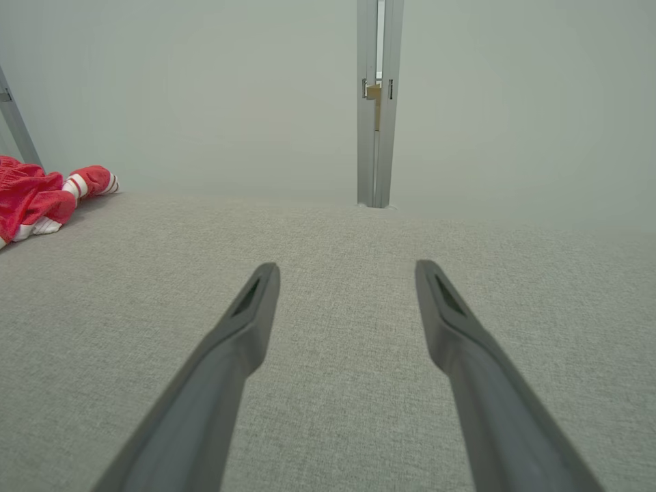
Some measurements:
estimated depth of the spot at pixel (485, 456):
2.4 inches.
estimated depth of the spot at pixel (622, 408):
7.8 inches.
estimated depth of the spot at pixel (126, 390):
8.8 inches.
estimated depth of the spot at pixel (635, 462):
6.7 inches.
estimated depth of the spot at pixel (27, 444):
7.8 inches.
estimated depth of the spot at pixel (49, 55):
32.3 inches.
